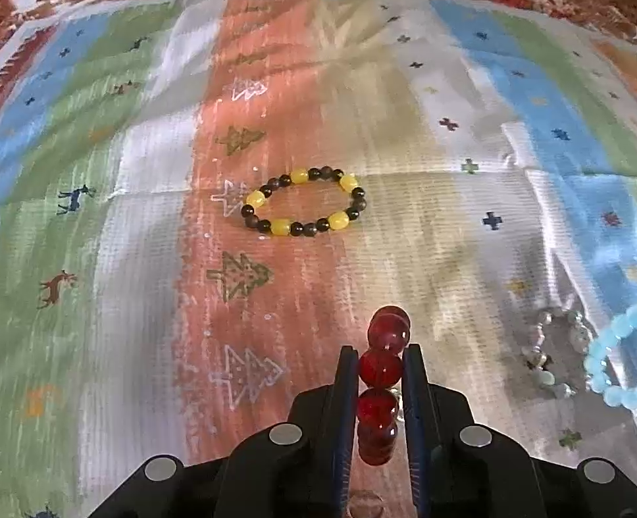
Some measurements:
Operator: Quick one: depth of point (578, 177) in mm?
Robot: 336 mm.
Operator: how far between point (83, 243) and point (578, 177)
Answer in mm.
Robot: About 447 mm.
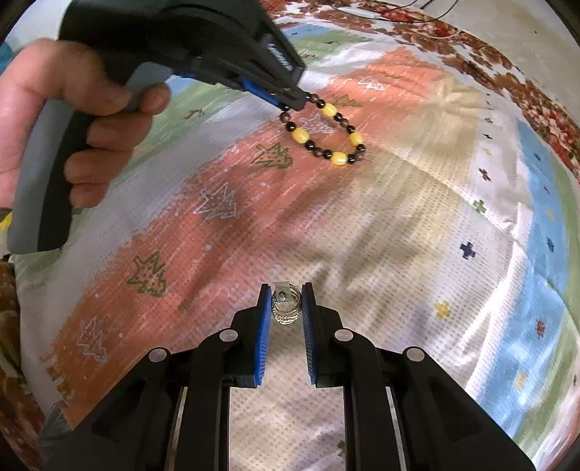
Operator: Quick one: depth of point (319, 434) in mm?
Robot: 105 mm.
Operator: how far between point (389, 109) and point (331, 187)
Answer in mm.
Robot: About 159 mm.
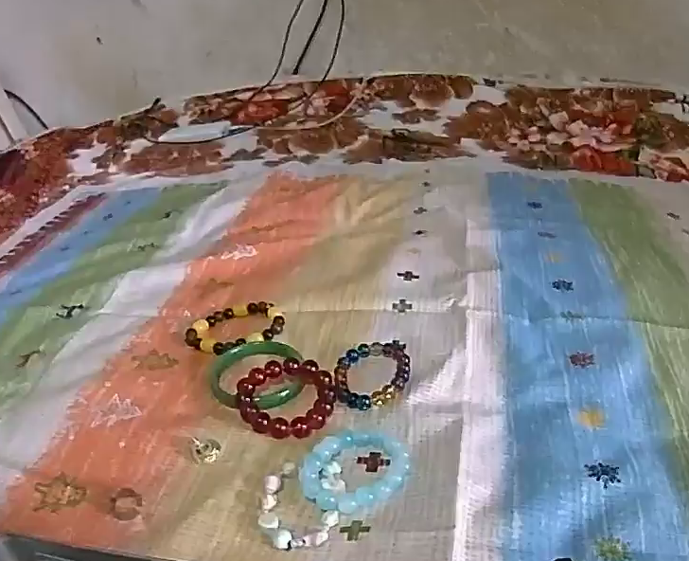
Operator: Quick one: depth of point (326, 40) in mm?
Robot: 1166 mm.
Operator: how far between point (574, 20) and point (326, 40)
Answer in mm.
Robot: About 511 mm.
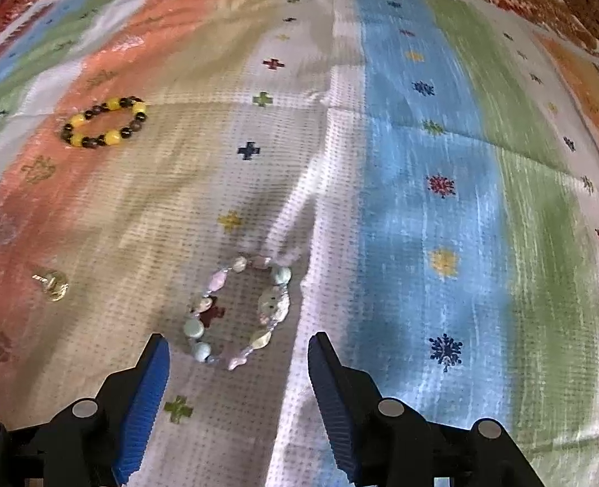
Operator: Quick one: depth of point (298, 434) in mm?
Robot: 153 mm.
Operator: how far between point (126, 172) and point (27, 98)
Answer in mm.
Robot: About 236 mm.
